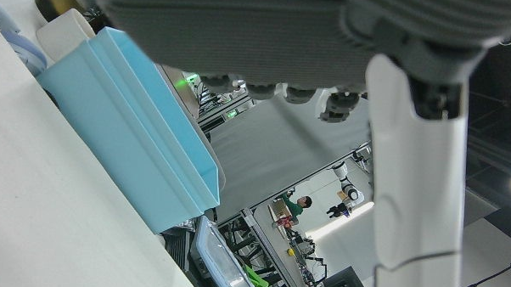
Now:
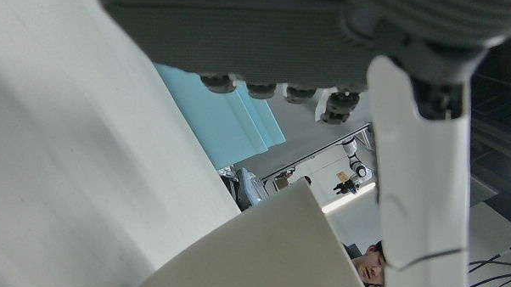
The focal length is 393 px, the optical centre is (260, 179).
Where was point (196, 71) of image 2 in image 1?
on the gripper
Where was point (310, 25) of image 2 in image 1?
on the gripper
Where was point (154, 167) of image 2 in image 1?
[47, 270]
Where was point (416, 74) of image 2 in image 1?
on the gripper
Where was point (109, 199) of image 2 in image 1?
out of view
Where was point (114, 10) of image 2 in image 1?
on the gripper
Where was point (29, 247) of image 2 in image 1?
out of view
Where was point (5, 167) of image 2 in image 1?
out of view
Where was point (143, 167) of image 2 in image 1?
[30, 276]
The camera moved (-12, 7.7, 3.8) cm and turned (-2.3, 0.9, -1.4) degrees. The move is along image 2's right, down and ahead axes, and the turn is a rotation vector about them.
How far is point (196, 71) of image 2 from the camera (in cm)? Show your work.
In image 1: it moves with the camera, so can't triangulate
Depth ≈ 9.4 cm
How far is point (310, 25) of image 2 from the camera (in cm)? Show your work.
In image 1: it moves with the camera, so can't triangulate
Depth ≈ 7.8 cm
